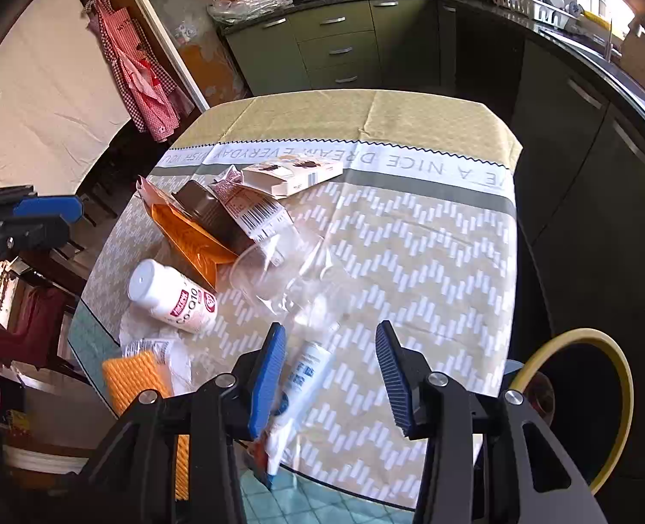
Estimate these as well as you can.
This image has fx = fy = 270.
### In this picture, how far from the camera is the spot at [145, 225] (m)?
0.352 m.

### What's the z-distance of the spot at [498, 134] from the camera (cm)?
26.6 cm or so.

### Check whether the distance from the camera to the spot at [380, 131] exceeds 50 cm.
no

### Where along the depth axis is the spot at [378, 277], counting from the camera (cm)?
I'd say 22.1 cm.

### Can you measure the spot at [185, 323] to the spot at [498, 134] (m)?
Around 0.425 m.

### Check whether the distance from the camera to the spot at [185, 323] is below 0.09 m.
no

